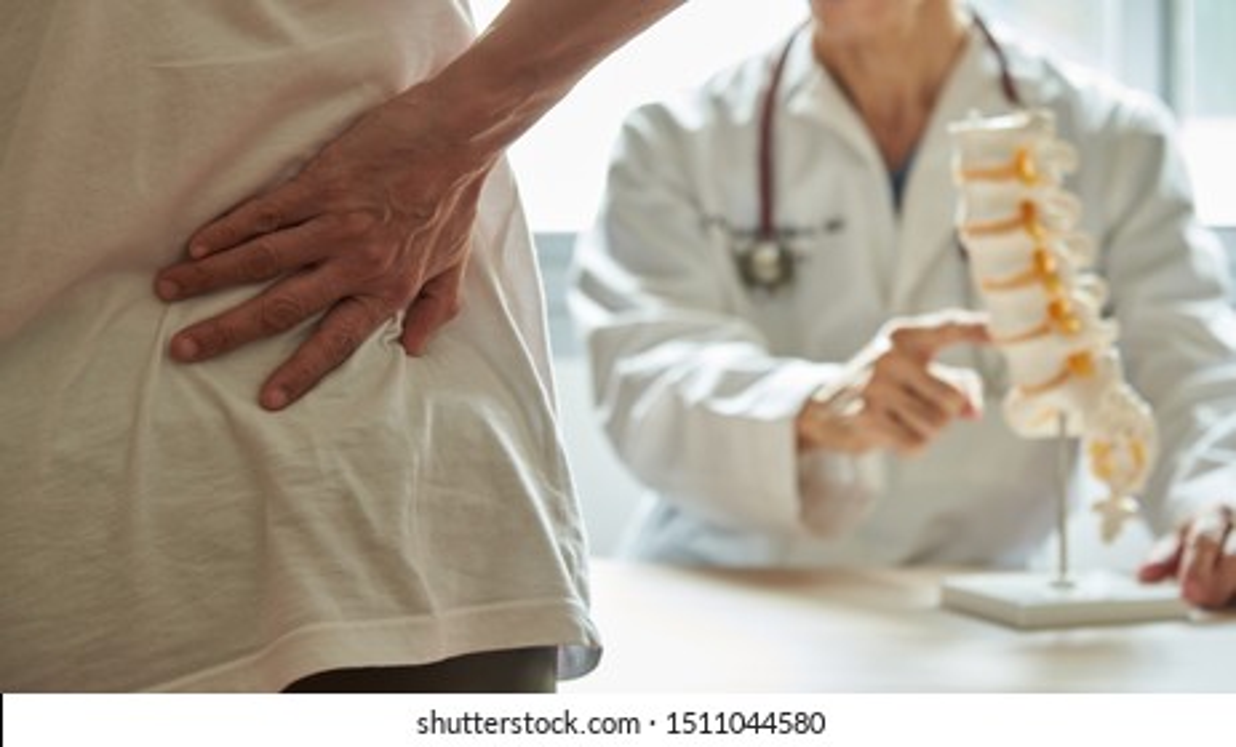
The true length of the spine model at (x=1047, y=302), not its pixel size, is 0.9 feet.
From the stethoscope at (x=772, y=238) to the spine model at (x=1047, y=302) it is 1.8 feet.
